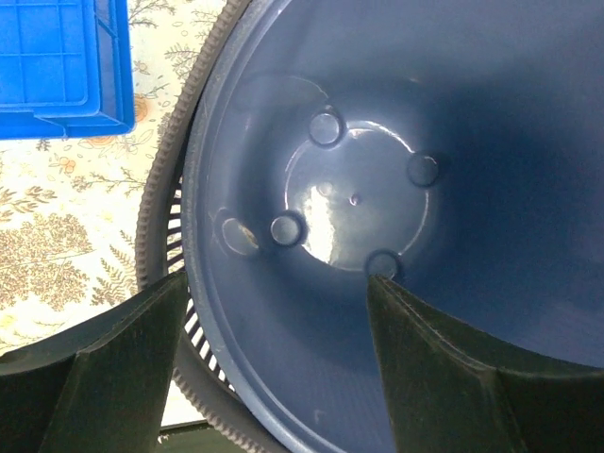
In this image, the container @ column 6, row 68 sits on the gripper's left.
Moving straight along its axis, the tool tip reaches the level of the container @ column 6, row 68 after 232 mm.
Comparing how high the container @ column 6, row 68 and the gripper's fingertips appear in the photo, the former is higher.
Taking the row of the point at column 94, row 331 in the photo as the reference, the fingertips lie above it.
